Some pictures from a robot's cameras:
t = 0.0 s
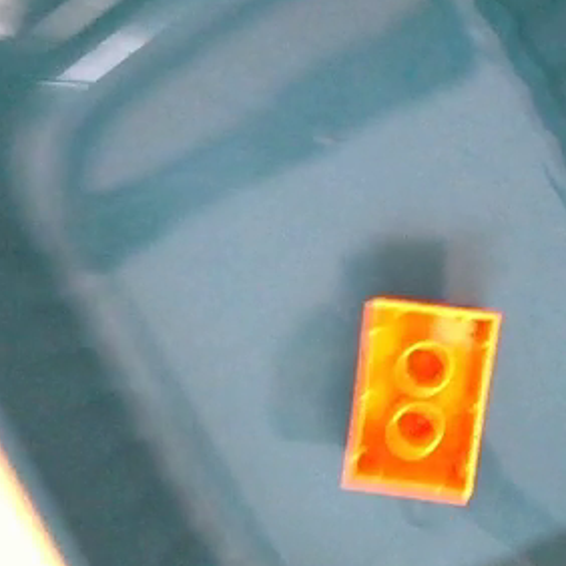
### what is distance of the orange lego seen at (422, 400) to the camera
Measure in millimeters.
About 201 mm.

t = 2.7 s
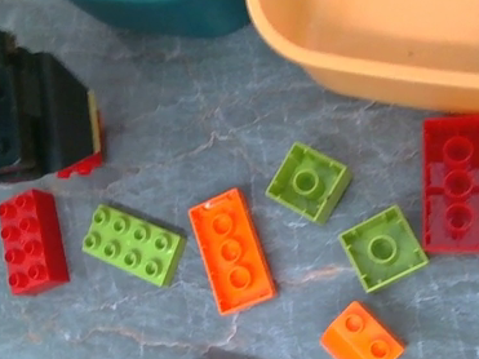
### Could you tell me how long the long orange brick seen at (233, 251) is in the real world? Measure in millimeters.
About 65 mm.

